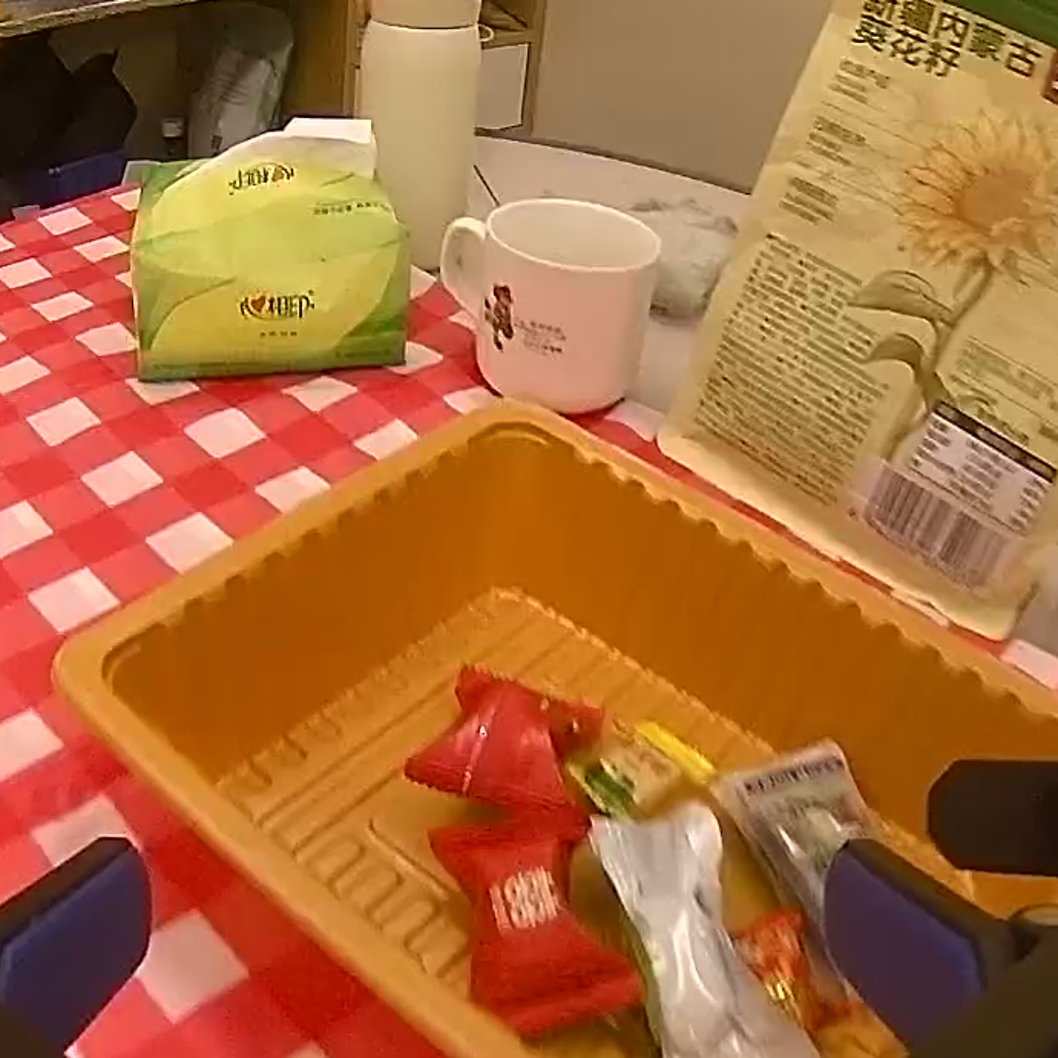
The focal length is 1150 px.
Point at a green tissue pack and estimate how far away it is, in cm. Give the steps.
Position in the image: (264, 270)
Edges: (129, 257), (407, 239)
Apparent size = sqrt((407 - 129)^2 + (257 - 239)^2) = 279 px
Real size: about 13.2 cm
Distance from the camera = focal length * real size / apparent size = 1150 * 13.2 / 279 = 54.4 cm
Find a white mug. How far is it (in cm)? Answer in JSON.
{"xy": [555, 304], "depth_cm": 50.8}
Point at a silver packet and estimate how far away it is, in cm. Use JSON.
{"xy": [709, 985], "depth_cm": 29.9}
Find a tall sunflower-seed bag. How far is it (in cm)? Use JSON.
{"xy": [962, 279], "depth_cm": 43.4}
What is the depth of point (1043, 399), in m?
0.422
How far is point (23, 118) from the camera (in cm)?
123.3
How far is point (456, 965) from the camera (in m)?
0.324
